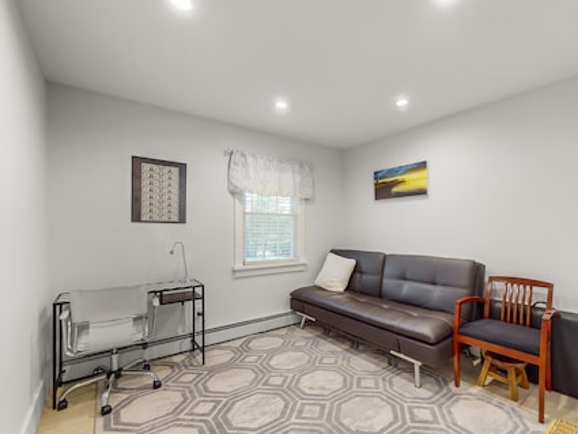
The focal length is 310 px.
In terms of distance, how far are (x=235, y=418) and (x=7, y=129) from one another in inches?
82.4

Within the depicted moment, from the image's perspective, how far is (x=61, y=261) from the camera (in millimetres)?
2887

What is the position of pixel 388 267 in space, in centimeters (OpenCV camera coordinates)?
(120, 60, 356)

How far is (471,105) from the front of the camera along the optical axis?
9.56 ft

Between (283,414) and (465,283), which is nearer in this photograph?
(283,414)

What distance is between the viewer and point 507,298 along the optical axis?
2.54m

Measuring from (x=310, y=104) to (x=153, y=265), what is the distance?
222cm

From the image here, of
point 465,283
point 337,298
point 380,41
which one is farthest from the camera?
point 337,298

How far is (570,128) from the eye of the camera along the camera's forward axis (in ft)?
7.52

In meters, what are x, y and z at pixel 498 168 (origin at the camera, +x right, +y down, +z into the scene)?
(2.00, -0.46, 2.76)

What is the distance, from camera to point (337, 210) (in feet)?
15.1

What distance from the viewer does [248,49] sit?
224 centimetres

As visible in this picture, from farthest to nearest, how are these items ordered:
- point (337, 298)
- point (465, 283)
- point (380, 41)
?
point (337, 298) > point (465, 283) > point (380, 41)

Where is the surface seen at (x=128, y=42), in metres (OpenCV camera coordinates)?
(-1.04, -1.15, 2.26)

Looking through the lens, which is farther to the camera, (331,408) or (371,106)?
(371,106)

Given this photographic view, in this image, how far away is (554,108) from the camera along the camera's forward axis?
239 centimetres

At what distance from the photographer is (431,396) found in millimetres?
2226

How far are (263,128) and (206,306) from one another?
84.5 inches

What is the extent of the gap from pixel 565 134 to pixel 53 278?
4386 millimetres

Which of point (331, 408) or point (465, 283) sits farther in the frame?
point (465, 283)

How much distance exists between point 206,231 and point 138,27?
1970 mm

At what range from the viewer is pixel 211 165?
3602 millimetres

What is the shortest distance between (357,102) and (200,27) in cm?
154
